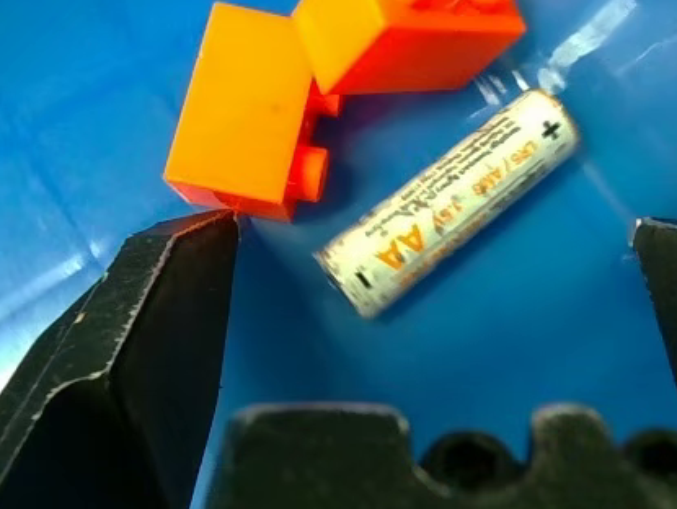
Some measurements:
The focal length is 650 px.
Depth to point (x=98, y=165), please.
It's roughly 11.4 cm from the lens.
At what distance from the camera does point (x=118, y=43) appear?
Maybe 11.9 cm.
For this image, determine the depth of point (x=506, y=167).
It's roughly 10.0 cm from the lens.
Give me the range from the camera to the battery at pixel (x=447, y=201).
It's about 9.9 cm away.
